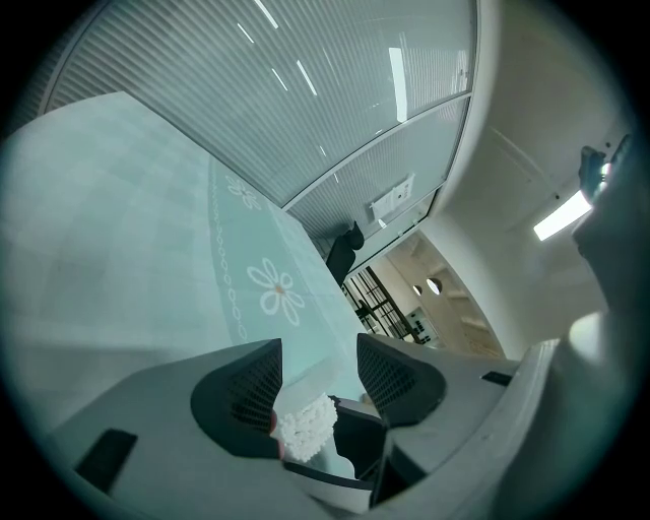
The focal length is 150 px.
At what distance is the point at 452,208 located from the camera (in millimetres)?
2351

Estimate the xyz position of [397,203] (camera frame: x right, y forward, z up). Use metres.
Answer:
(0.695, 1.351, 0.539)

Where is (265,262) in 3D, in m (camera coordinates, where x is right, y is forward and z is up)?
(-0.134, 0.330, -0.007)

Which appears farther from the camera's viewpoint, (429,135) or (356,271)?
(356,271)

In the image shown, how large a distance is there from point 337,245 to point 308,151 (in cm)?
63.1

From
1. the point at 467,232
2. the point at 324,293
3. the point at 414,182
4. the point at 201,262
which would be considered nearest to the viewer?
the point at 201,262

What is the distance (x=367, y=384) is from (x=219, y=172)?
0.578 meters

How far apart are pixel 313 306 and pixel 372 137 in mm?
849

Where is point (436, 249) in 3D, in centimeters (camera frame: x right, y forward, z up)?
(197.2, 238.5, 18.0)

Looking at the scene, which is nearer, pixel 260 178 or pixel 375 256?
pixel 260 178

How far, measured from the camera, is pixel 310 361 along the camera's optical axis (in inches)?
9.61

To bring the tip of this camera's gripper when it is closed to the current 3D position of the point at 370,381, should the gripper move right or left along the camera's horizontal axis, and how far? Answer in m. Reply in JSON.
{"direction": "right", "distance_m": 0.018}

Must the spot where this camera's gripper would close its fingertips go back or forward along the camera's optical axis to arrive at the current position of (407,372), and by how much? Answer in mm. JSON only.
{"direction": "back", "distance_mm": 59}

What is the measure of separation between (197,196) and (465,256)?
3332 millimetres

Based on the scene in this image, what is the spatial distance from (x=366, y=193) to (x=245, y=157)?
2.689 feet

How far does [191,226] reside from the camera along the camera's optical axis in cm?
19.3

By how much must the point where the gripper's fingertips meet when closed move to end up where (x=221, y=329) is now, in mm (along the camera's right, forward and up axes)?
(-130, 42, -29)

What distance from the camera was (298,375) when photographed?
0.656 feet

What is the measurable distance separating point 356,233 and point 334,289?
27.18 inches

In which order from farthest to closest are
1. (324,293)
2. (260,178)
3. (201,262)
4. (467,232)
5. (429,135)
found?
(467,232) > (429,135) > (260,178) > (324,293) > (201,262)

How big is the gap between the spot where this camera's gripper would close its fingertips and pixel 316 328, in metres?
0.250

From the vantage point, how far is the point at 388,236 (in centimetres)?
214.8

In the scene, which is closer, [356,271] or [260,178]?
[260,178]

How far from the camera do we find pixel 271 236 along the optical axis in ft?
1.469

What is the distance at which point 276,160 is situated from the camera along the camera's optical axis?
557 mm

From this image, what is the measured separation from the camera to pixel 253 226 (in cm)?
38.1

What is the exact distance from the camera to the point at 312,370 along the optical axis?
0.232 metres
